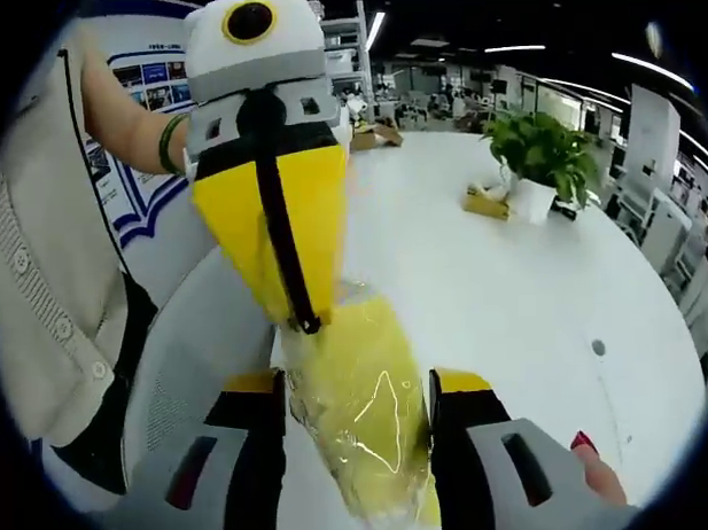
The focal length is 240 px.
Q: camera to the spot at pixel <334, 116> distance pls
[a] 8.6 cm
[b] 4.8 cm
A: a
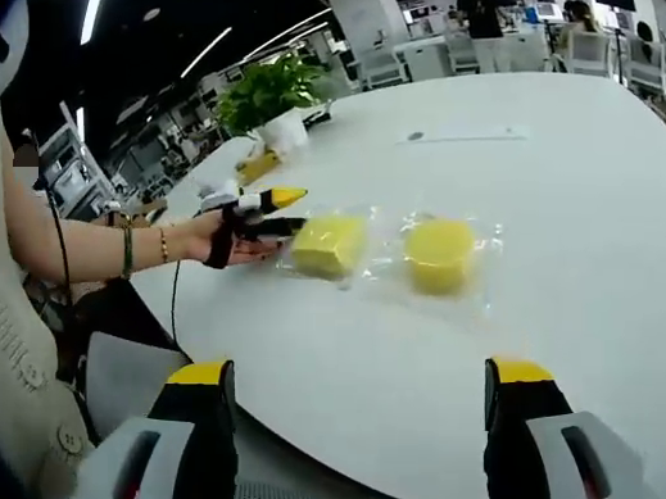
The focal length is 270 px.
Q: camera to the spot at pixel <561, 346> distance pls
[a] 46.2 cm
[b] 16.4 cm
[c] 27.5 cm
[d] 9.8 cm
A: b
